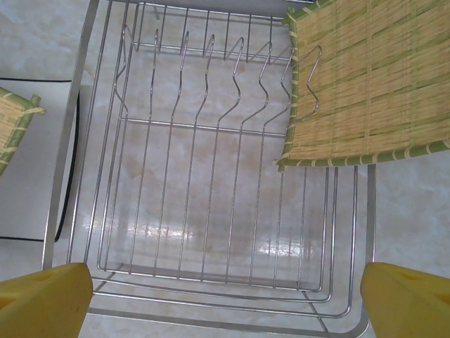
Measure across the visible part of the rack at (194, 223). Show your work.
Actual size ≈ 36.4 cm
Edge pixels: (84, 155), (374, 186)
Size in pixels = √((374 - 84)² + (186 - 155)²) = 292 px
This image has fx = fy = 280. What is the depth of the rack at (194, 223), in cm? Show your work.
Depth = focal length · actual size / size in pixels = 280 · 36.4 / 292 = 34.9 cm
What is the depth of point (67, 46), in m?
0.403
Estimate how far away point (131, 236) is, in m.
0.369
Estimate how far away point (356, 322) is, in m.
0.358
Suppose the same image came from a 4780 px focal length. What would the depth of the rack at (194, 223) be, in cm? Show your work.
Depth = focal length · actual size / size in pixels = 4780 · 36.4 / 292 = 595.9 cm
